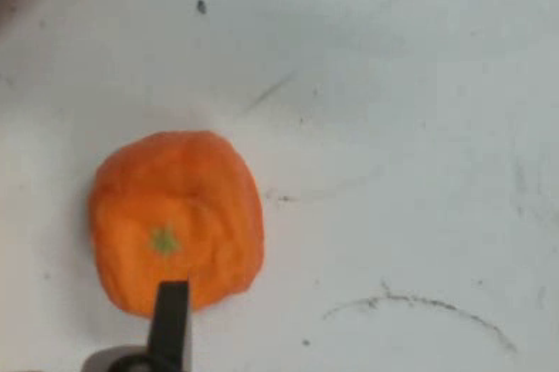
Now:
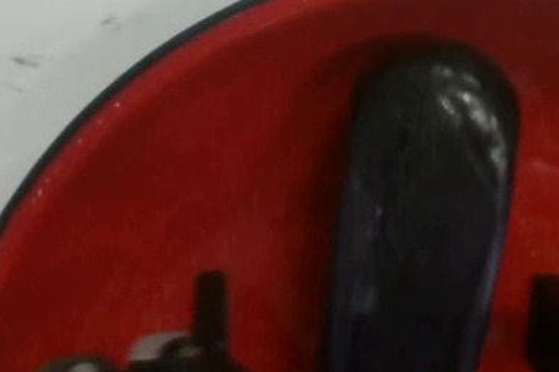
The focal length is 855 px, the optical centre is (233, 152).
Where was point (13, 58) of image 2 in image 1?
out of view
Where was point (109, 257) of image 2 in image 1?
out of view
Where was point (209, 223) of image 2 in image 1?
out of view
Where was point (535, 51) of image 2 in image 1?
out of view
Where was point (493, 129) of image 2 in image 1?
out of view
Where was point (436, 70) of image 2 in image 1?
out of view
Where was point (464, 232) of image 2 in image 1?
out of view
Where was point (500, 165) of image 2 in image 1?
out of view
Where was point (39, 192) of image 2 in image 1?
out of view
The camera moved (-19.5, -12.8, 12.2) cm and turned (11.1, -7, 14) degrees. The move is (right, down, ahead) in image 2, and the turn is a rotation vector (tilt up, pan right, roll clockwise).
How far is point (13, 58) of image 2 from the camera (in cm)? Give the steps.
In image 1: out of view, so can't triangulate
Depth: about 24.2 cm
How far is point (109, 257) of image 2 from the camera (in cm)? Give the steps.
In image 1: out of view, so can't triangulate
Depth: about 21.8 cm
